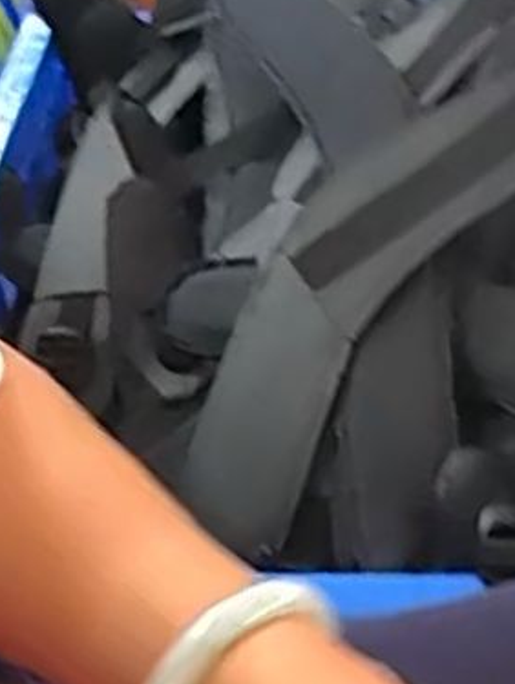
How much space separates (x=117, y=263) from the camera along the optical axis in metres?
0.73

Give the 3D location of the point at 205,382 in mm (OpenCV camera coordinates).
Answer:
(-32, 24, 698)

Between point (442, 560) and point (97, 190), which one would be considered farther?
point (97, 190)

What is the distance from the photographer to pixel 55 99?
1018 millimetres

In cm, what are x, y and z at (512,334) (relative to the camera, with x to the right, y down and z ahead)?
(14.9, -0.4, 64.4)

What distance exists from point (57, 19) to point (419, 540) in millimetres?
610

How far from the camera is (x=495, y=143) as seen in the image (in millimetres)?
642

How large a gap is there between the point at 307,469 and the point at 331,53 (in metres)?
0.28

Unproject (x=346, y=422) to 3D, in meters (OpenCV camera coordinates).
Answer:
(0.049, 0.044, 0.616)

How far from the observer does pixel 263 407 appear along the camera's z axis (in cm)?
63.7

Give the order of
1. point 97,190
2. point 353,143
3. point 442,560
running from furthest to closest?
point 97,190
point 353,143
point 442,560

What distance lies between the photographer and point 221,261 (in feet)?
2.33

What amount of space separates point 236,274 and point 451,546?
9.29 inches

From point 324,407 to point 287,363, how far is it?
0.03 m

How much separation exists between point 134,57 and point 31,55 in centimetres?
8.6

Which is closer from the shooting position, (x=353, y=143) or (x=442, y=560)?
(x=442, y=560)

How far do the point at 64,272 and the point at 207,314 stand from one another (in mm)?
166

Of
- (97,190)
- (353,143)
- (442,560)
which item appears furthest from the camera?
(97,190)

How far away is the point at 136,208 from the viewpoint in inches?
29.07

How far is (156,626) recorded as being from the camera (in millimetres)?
354

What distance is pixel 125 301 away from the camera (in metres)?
0.72

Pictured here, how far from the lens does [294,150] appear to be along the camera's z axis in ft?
2.36
